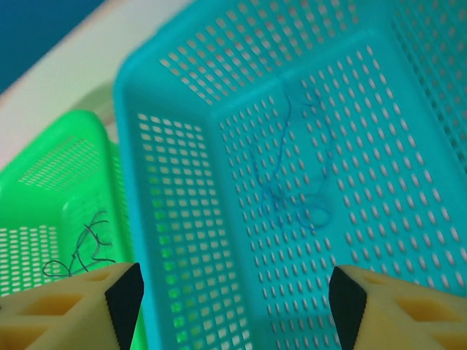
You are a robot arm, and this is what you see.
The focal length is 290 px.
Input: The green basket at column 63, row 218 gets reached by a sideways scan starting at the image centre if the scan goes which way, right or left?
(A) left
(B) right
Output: (A) left
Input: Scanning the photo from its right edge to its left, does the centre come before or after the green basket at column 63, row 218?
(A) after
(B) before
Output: (B) before
